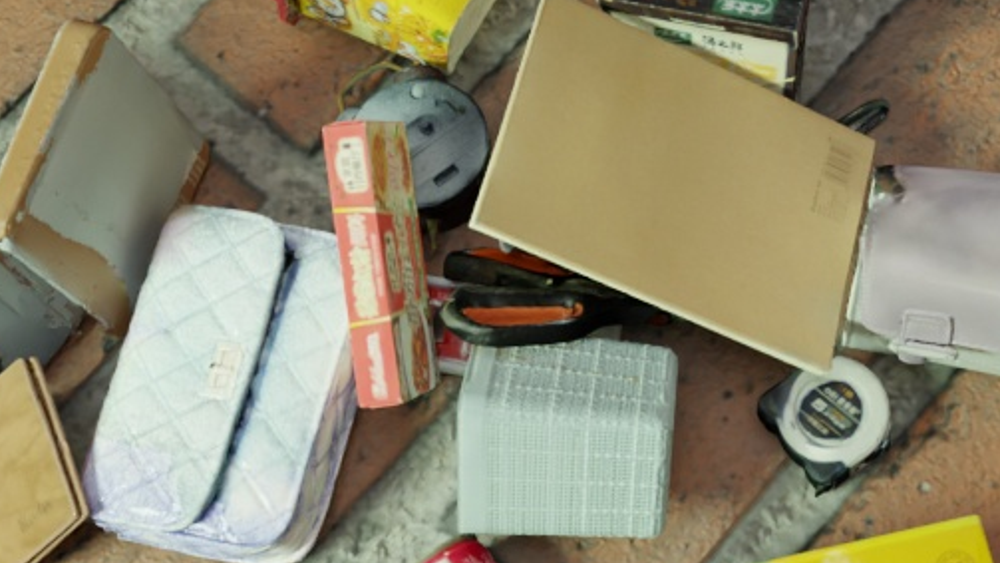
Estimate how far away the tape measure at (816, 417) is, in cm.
101.7
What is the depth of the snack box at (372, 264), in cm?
99.9
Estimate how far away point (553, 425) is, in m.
0.938
